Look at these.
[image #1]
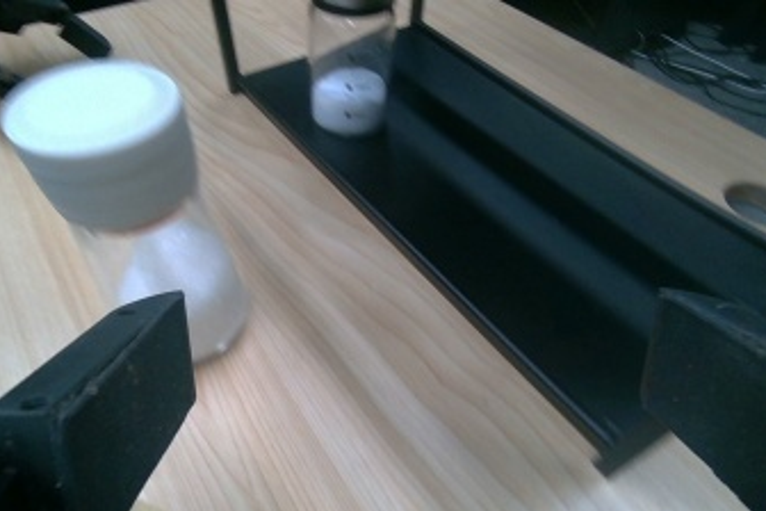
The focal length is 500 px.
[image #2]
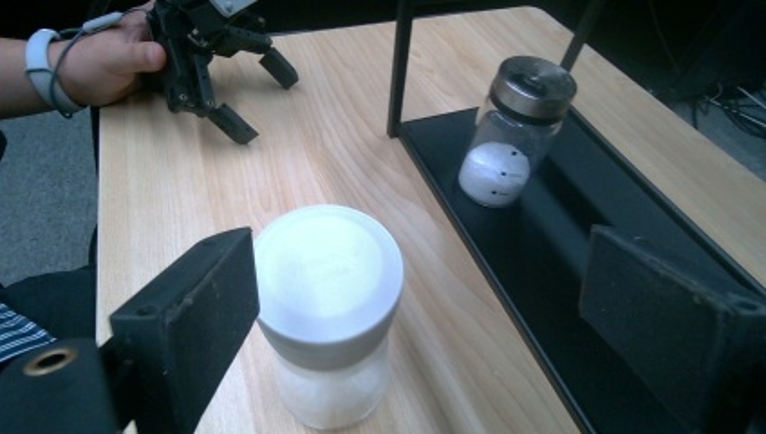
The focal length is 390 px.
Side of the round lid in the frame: right.
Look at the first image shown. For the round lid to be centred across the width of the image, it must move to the right.
